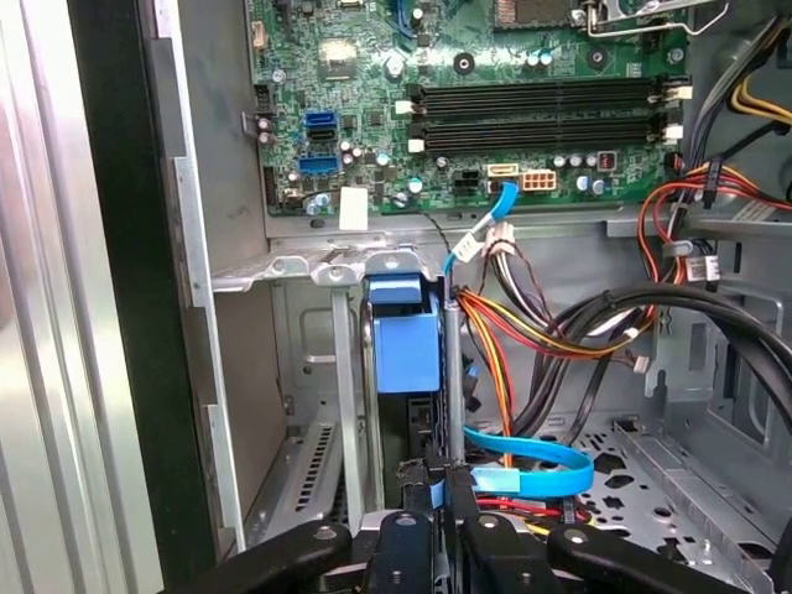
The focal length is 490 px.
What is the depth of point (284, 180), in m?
0.286
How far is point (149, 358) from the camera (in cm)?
14.6
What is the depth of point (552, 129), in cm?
27.4
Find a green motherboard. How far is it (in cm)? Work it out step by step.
Position in the image: (397, 99)
Edge pixels: (258, 107), (678, 107)
Size in pixels = 678 − 258 = 420 px
Real size ≈ 23.5 cm
Depth = focal length × real size / size in pixels = 490 × 23.5 / 420 = 27.4 cm
